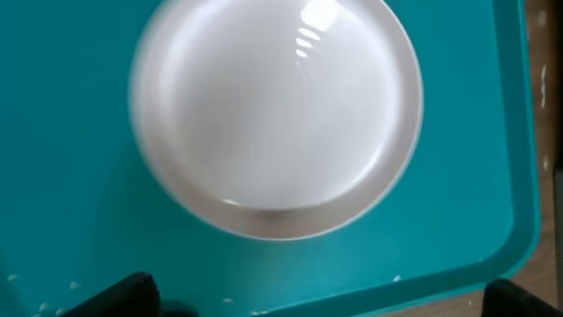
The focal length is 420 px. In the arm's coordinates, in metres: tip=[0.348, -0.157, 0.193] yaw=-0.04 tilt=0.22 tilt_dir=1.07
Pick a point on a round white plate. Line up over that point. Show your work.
Round white plate: at (276, 85)
Going straight down, the gripper lands at: (292, 121)
Offset right in the image ~ -0.011 m
Offset up in the image ~ 0.026 m
Image right, in the arm's axes = (cos(yaw), sin(yaw)) = (cos(-0.04), sin(-0.04)) = (0.999, -0.040)
Image up, in the arm's axes = (-sin(yaw), cos(yaw)) = (0.040, 0.999)
Move = offset right * image right + offset up * image up = -0.011 * (0.999, -0.040) + 0.026 * (0.040, 0.999) = (-0.010, 0.026) m
New position = tip + move = (0.348, -0.157) + (-0.010, 0.026) = (0.338, -0.131) m
Distance to move = sqrt((-0.010)**2 + 0.026**2) = 0.028 m
Lined up to begin with (within 0.02 m)? 0.028 >= 0.02, so no
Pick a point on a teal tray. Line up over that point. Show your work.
Teal tray: at (58, 216)
Going straight down, the gripper lands at: (292, 121)
Offset right in the image ~ -0.168 m
Offset up in the image ~ -0.069 m
Image right, in the arm's axes = (cos(yaw), sin(yaw)) = (cos(-0.04), sin(-0.04)) = (0.999, -0.040)
Image up, in the arm's axes = (-sin(yaw), cos(yaw)) = (0.040, 0.999)
Move = offset right * image right + offset up * image up = -0.168 * (0.999, -0.040) + (-0.069) * (0.040, 0.999) = (-0.171, -0.062) m
New position = tip + move = (0.348, -0.157) + (-0.171, -0.062) = (0.177, -0.219) m
Distance to move = sqrt((-0.171)**2 + (-0.062)**2) = 0.182 m
Lined up to begin with (within 0.02 m)? 0.182 >= 0.02, so no
